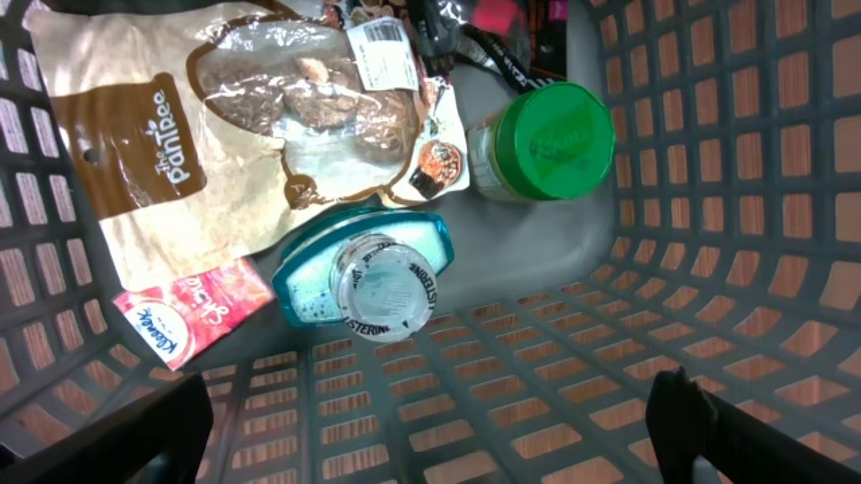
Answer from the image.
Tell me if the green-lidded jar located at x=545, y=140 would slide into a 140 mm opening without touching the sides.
yes
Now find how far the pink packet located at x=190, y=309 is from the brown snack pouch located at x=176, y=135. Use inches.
They're about 3.9 in apart.
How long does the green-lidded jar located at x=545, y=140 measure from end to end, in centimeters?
Maybe 9.0 cm.
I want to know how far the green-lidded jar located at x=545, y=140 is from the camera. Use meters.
It's 0.242 m away.
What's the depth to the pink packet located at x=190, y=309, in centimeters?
25.0 cm or so.
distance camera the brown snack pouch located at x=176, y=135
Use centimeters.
About 23.8 cm.
